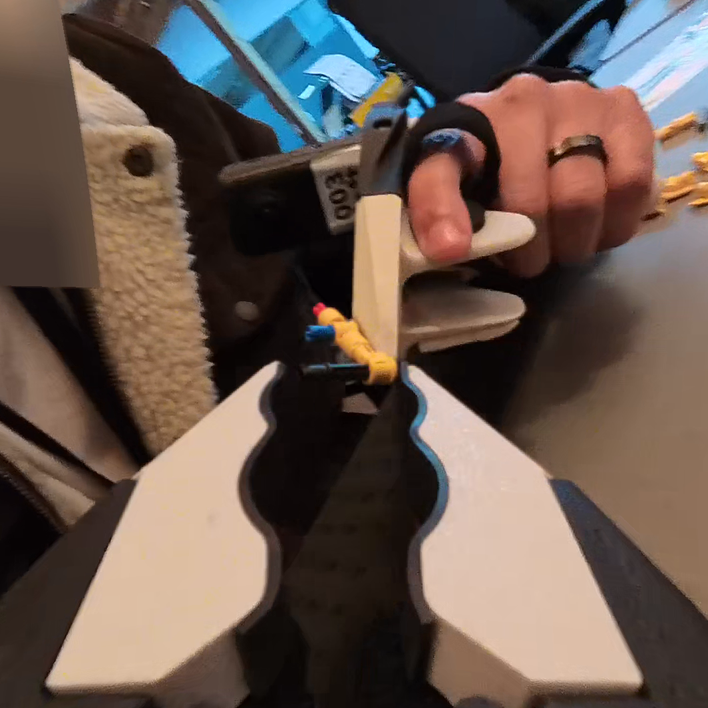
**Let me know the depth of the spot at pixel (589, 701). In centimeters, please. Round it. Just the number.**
6

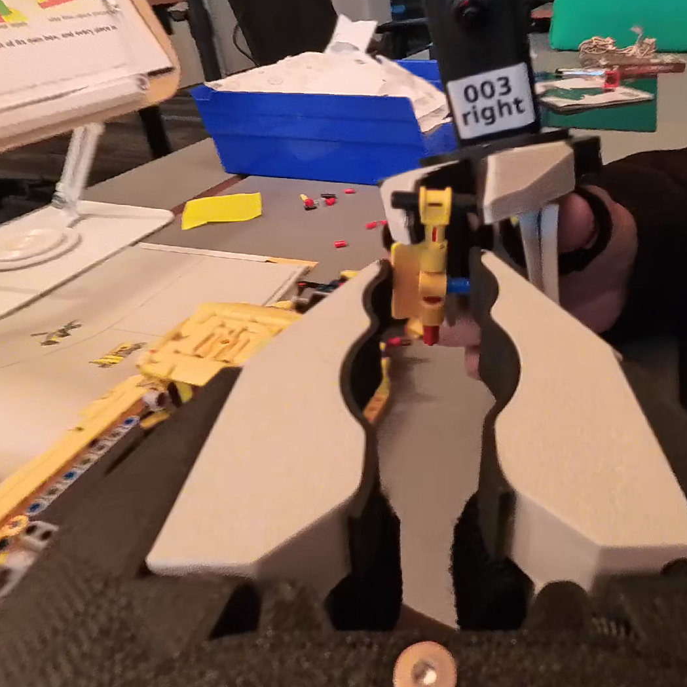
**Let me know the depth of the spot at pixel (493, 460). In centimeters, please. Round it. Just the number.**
8

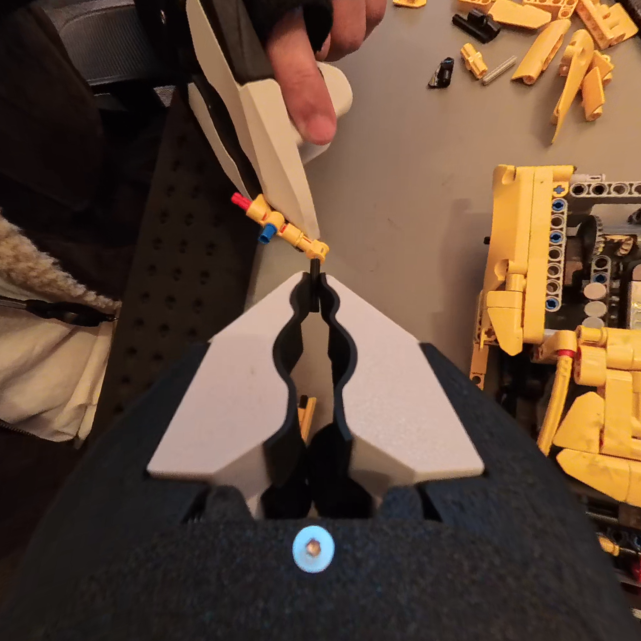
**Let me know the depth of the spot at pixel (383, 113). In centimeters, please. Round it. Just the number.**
24

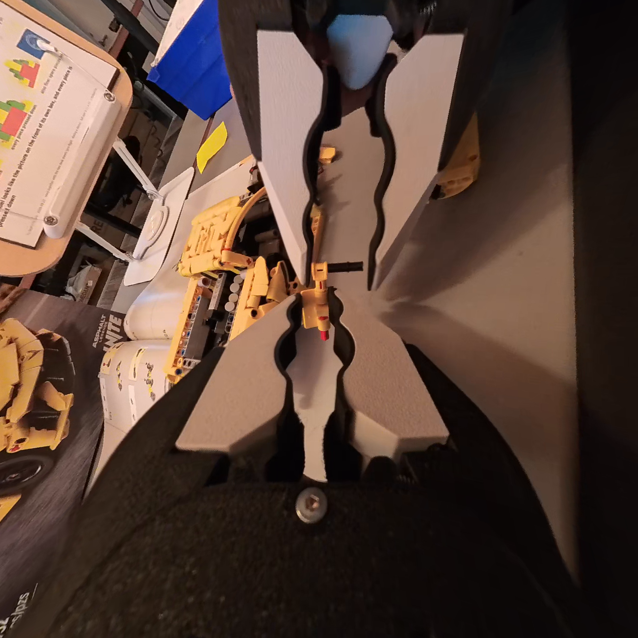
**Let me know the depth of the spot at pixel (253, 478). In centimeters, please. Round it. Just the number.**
6

